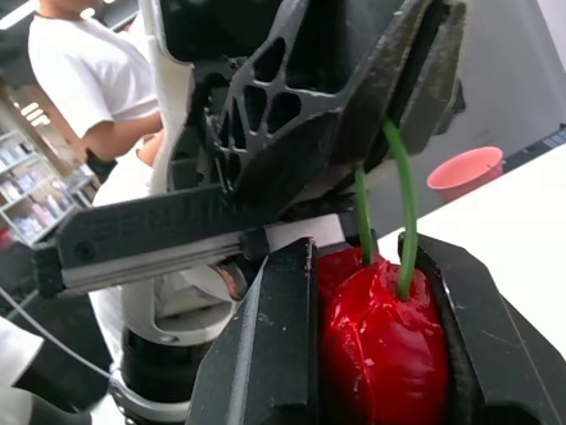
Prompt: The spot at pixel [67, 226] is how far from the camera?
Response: 116 mm

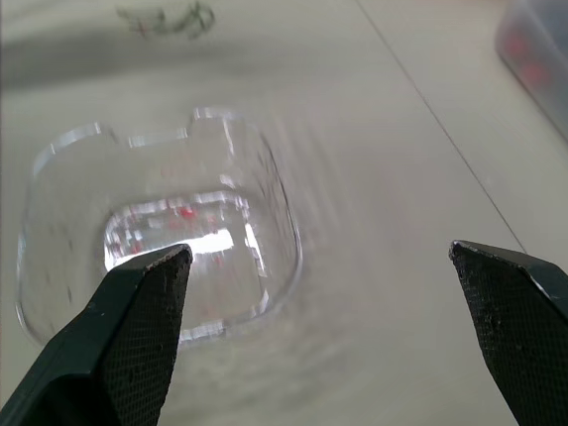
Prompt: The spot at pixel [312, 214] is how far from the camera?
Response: 308 mm

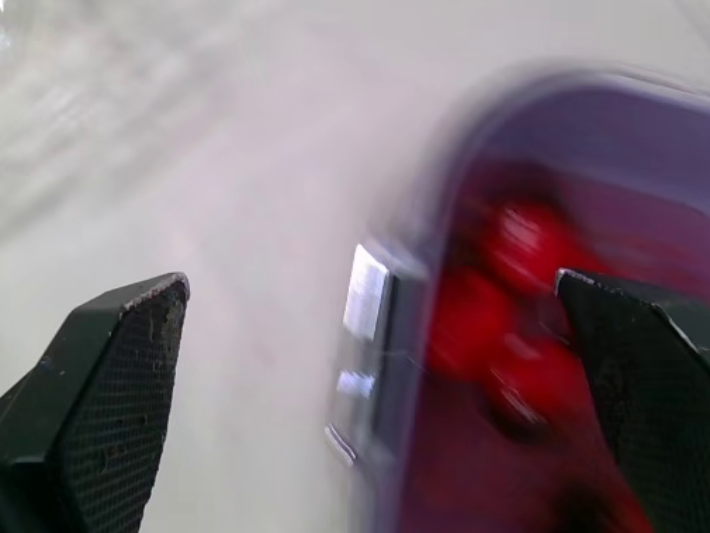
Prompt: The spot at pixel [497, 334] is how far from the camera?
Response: 148 mm

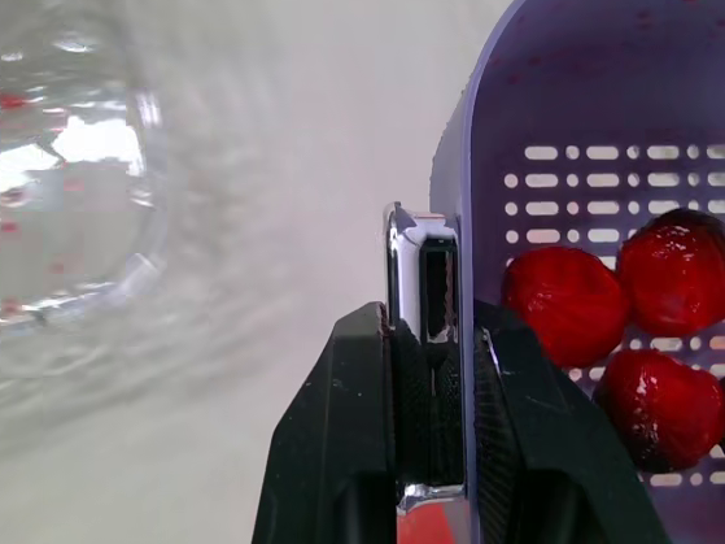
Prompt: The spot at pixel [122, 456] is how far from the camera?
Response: 216 mm

